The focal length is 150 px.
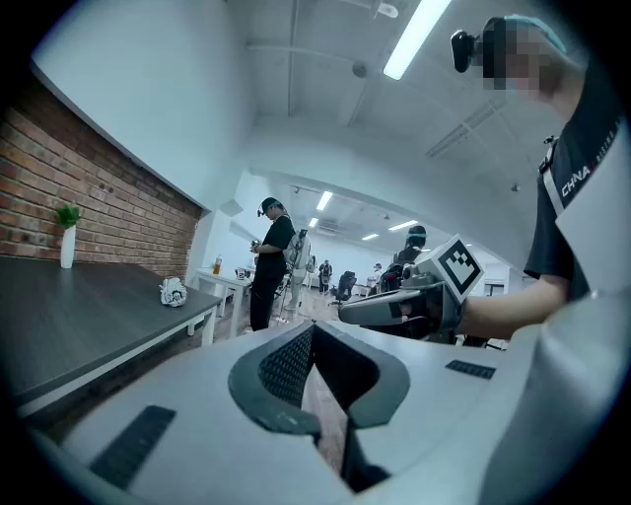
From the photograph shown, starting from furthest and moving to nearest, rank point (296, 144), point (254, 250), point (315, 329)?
point (296, 144), point (254, 250), point (315, 329)

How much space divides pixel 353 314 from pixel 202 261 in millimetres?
1834

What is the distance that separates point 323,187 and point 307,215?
2833mm

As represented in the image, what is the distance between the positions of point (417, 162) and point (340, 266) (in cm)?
338.7

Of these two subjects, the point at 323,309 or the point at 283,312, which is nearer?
the point at 283,312

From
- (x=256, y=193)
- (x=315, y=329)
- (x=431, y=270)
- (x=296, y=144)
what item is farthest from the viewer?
(x=256, y=193)

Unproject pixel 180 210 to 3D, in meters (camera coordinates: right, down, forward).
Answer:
(-1.306, -0.371, 1.153)

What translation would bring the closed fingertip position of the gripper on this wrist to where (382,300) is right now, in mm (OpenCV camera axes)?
(69, 6, 46)

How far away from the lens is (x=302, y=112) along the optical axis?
185.8 centimetres

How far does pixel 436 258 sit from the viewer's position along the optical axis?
0.146 meters

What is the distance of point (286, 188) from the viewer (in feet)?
13.071

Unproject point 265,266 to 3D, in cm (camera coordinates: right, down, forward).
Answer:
(-50.7, 19.2, 150.9)

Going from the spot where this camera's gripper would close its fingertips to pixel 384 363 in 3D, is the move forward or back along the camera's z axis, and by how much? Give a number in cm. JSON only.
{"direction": "back", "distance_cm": 5.6}

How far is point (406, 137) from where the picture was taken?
6.491 feet

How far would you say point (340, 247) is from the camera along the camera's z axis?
4.625m

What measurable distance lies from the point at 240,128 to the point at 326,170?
127.8 cm

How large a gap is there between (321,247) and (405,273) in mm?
4392

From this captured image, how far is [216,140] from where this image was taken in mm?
1178

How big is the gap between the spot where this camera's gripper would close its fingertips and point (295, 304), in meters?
3.609

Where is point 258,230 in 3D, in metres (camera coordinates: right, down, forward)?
(-1.392, -0.455, 3.604)

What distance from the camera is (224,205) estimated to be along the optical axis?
62.46 inches

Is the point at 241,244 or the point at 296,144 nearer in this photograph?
the point at 296,144

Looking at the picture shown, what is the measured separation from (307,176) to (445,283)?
1958mm

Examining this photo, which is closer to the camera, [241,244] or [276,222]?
[276,222]

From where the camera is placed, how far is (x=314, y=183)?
6.274 feet

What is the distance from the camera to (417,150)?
2117 mm

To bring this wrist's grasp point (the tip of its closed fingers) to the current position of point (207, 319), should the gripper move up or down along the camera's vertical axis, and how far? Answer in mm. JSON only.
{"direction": "down", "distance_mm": 372}
